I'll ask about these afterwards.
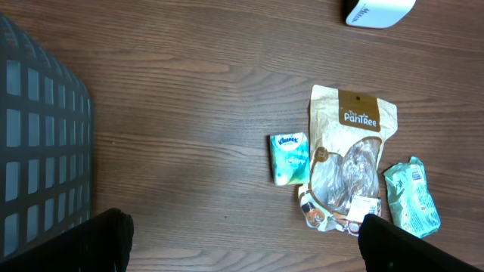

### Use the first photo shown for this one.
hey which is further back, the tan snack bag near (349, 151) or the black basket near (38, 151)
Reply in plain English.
I think the tan snack bag.

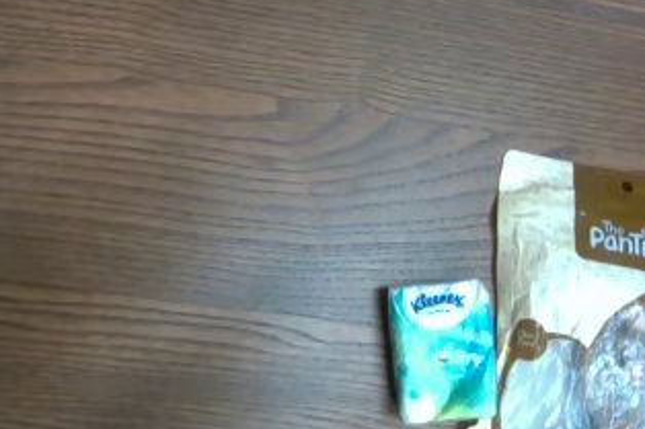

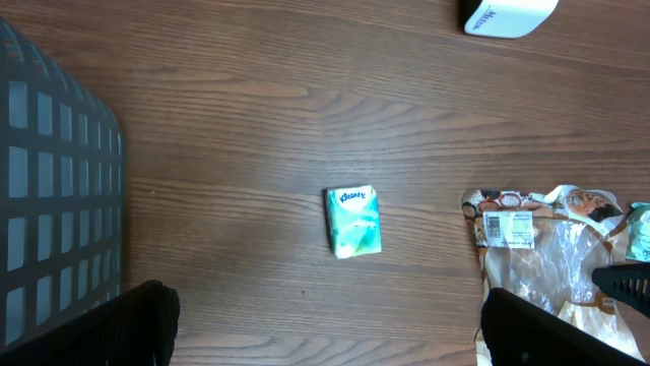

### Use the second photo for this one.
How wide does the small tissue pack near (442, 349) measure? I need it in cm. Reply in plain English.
Approximately 5.6cm.

